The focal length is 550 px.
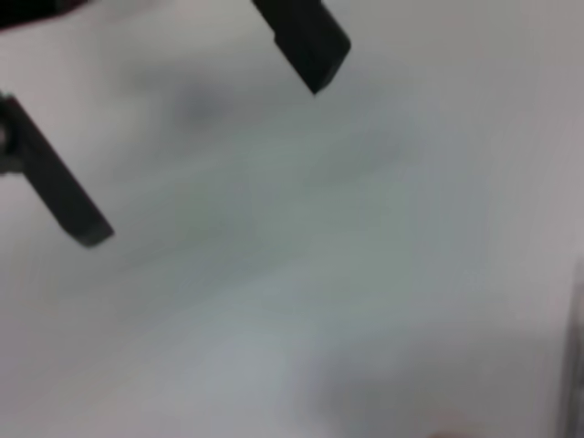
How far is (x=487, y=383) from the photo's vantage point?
0.194 m

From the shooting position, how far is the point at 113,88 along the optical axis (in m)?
0.242

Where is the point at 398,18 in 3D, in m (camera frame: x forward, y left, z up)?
(0.236, -0.042, 0.086)

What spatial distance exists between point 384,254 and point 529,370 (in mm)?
64

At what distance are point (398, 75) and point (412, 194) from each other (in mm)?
52

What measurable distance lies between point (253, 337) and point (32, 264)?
96 mm

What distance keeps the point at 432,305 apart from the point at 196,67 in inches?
5.52

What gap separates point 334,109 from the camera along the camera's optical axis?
228 millimetres

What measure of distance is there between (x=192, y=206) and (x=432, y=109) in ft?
0.342

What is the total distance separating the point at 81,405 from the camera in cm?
20.7

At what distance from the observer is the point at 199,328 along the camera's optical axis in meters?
0.210

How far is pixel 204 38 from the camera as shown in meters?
0.244

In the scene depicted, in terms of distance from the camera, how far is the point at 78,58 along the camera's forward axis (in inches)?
9.77

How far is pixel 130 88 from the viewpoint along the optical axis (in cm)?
24.1

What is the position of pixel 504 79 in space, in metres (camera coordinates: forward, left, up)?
(0.224, -0.083, 0.056)

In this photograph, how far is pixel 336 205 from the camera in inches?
8.56

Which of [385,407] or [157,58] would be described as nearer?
[385,407]

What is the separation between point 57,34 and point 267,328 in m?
0.165

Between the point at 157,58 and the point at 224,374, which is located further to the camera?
the point at 157,58

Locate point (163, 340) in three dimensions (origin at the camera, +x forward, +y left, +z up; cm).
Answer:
(21.1, 5.1, -4.6)

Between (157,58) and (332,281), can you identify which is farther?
(157,58)
